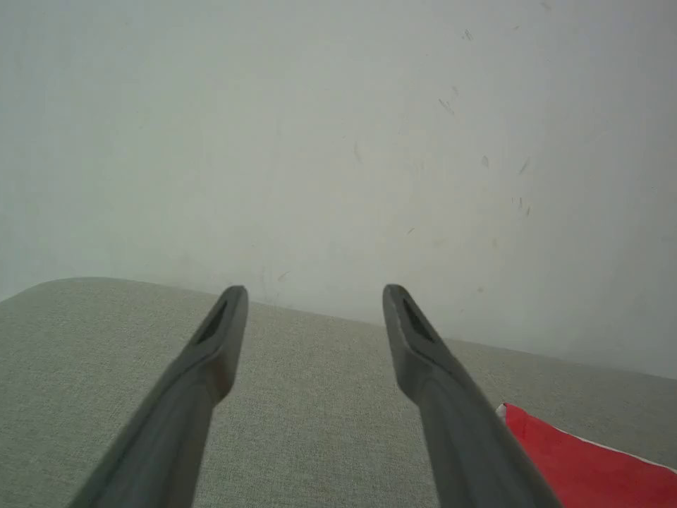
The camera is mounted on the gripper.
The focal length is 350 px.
does the camera sit more than 20 cm from the surface at (x=493, y=355)
A. Yes
B. No

A. Yes

More than 80 cm between the camera and the surface at (x=77, y=82)?
A. Yes
B. No

B. No

From where this photo was taken, how far away is the surface at (x=39, y=168)?
A. 30.4 cm
B. 56.5 cm

B. 56.5 cm

So how far away from us is the surface at (x=427, y=137) in this picture?
A. 35.6 cm
B. 15.6 cm
C. 53.9 cm
D. 23.5 cm

C. 53.9 cm

Could you estimate how far the surface at (x=8, y=334) is from the camera?
A. 33.9 cm
B. 11.0 cm
C. 19.3 cm
D. 6.3 cm

A. 33.9 cm

Give me the direct distance from the surface at (x=8, y=334) to the surface at (x=386, y=132).
A. 12.2 cm
B. 25.5 cm
C. 53.2 cm

C. 53.2 cm

Depth to the surface at (x=386, y=132), please.
A. 20.2 cm
B. 87.5 cm
C. 32.9 cm
D. 53.7 cm

D. 53.7 cm

